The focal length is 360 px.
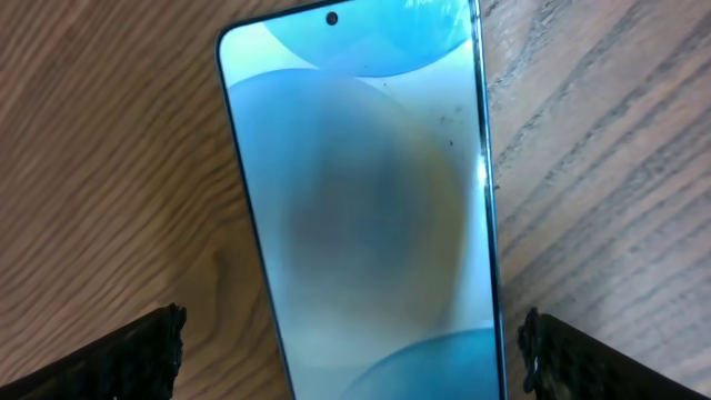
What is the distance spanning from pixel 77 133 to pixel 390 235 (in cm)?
12.2

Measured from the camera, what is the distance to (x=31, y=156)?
14.0 centimetres

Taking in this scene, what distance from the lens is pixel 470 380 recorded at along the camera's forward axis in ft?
0.38

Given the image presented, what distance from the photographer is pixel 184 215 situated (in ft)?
0.43

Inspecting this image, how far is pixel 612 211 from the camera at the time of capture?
105 millimetres

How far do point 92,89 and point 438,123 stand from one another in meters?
0.12

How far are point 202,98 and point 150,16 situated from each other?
0.03 m

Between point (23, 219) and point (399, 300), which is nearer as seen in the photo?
point (399, 300)

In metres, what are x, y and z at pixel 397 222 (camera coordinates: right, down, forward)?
(0.012, 0.007, 0.108)

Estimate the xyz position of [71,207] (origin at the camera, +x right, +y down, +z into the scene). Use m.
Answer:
(-0.113, 0.003, 0.142)

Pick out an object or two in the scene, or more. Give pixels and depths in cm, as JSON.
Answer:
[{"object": "phone", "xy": [367, 222], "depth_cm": 11.0}]

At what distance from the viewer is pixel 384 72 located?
0.322 ft

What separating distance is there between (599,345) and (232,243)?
0.11 meters

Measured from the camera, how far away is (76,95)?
0.13 m

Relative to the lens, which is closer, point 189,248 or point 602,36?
point 602,36

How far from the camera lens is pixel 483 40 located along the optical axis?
10.0 cm

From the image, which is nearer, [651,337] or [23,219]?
[651,337]

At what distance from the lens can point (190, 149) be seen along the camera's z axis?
0.12 meters
